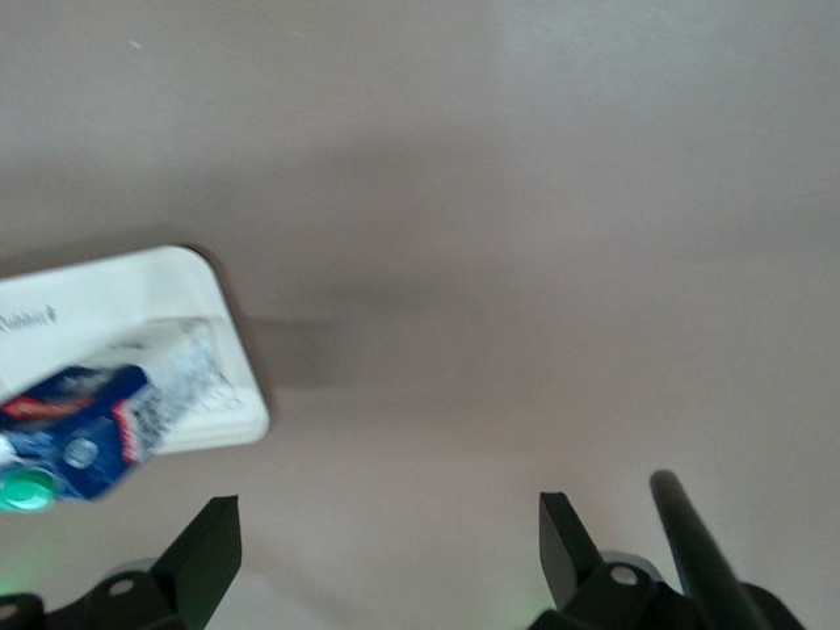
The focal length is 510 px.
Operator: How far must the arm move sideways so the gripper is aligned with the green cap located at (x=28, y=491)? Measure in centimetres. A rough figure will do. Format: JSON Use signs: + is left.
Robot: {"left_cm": 24}
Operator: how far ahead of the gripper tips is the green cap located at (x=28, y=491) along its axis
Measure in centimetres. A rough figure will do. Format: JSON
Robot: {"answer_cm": 15}
